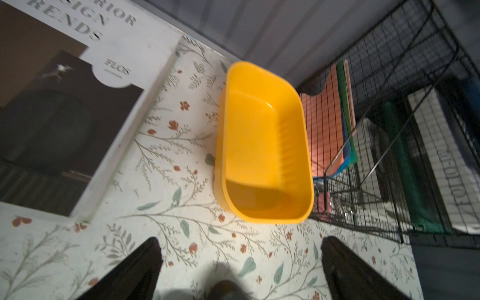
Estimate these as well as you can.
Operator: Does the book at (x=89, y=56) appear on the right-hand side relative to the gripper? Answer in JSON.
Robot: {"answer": false}
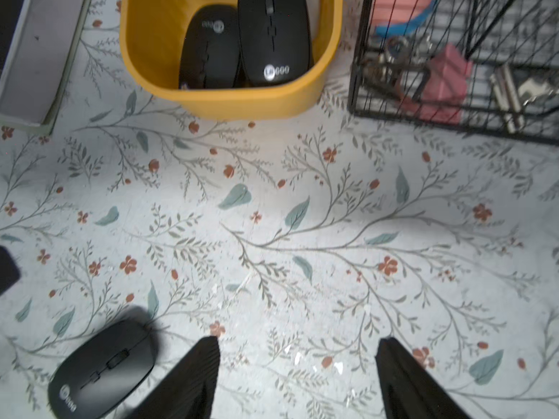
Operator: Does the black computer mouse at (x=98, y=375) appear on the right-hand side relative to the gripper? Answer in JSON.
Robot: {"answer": false}
